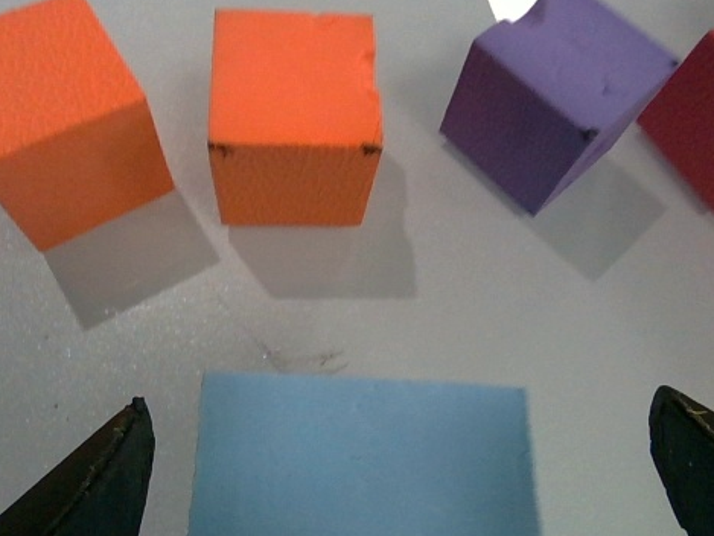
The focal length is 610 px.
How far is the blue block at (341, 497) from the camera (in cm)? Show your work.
Actual span ≈ 5.8 cm
Edge pixels: (194, 497), (535, 497)
Apparent span = 535 − 194 = 341 px
Depth = focal length × actual span / apparent span = 610 × 5.8 / 341 = 10.4 cm
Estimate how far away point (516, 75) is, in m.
0.223
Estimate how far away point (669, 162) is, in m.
0.286
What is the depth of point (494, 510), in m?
0.102
